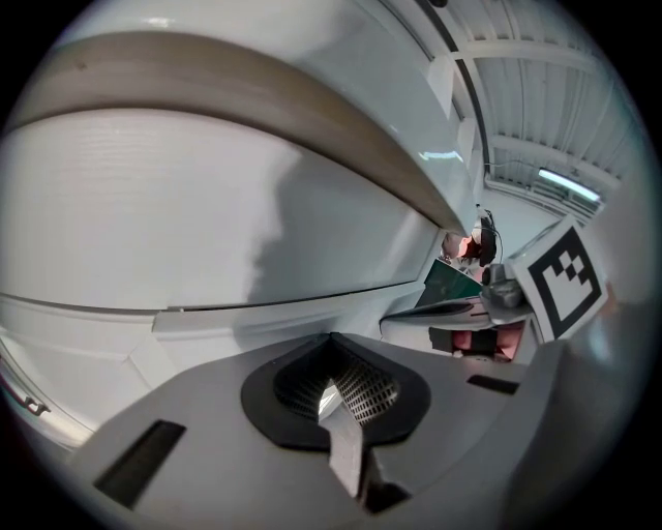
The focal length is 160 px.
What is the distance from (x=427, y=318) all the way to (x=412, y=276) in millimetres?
98

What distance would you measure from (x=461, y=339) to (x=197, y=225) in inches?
7.22

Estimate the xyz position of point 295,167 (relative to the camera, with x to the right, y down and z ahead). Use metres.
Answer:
(-0.017, -0.051, 0.075)

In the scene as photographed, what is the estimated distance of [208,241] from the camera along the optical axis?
0.215ft

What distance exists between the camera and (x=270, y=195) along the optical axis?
8.3cm

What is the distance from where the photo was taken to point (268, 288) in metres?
0.096

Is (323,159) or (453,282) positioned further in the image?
(453,282)

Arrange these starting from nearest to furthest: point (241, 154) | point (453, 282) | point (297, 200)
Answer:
point (241, 154), point (297, 200), point (453, 282)

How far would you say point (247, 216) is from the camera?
0.065 m

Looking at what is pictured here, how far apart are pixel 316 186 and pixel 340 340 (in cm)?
9.6

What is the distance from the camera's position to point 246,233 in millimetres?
68

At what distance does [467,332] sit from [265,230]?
163 millimetres

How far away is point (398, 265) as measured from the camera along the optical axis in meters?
0.169

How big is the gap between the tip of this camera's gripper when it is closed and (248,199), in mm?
103

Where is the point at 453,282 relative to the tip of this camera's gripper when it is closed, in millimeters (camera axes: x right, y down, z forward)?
(316, -1, 230)

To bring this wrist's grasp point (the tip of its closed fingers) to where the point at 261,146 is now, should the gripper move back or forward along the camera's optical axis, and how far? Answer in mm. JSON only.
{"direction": "back", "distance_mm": 55}

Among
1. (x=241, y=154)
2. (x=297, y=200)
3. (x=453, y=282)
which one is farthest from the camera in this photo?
(x=453, y=282)

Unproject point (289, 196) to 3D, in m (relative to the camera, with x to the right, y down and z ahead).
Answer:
(-0.023, -0.040, 0.089)

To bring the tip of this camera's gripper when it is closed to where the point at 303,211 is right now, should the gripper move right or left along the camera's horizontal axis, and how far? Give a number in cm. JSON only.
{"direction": "left", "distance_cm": 2.3}

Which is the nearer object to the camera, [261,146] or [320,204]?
[261,146]

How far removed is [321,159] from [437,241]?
22.0cm

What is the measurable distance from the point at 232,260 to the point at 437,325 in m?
0.153

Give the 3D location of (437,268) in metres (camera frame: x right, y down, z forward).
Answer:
(0.275, 0.017, 0.349)

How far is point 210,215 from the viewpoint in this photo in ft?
0.184

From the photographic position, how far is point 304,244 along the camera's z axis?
10.3 centimetres

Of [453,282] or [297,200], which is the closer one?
[297,200]

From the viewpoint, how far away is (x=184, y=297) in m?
0.071
